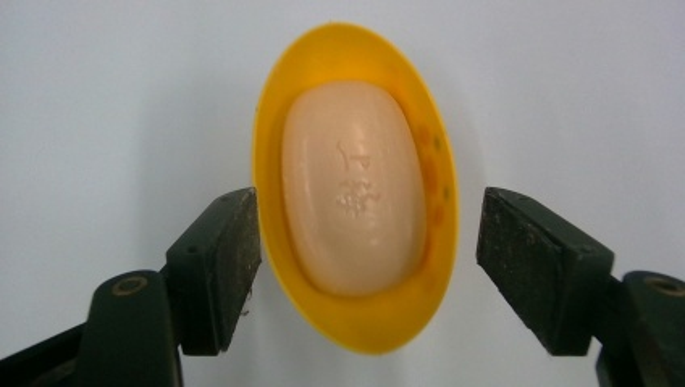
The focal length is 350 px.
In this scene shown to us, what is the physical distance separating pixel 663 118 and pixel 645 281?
0.648 ft

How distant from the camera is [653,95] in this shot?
0.20 m

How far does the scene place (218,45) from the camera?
208mm

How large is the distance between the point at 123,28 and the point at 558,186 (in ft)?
0.88

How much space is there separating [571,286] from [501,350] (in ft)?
0.42

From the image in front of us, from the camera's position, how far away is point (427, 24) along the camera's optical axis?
212mm

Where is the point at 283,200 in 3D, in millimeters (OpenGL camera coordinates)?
(-22, -3, -130)

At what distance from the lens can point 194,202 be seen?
0.615 ft

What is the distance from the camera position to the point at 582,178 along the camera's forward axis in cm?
19.2

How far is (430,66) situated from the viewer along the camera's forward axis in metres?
0.21

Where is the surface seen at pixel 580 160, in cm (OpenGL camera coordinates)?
(13.3, 1.8, -19.4)

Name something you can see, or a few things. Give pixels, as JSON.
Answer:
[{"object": "glossy yellow plastic dish", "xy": [278, 113]}, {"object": "smooth oval soap bar", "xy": [353, 189]}]

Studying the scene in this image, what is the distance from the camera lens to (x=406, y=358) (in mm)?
172

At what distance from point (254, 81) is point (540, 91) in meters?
0.17

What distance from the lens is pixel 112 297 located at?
62 millimetres
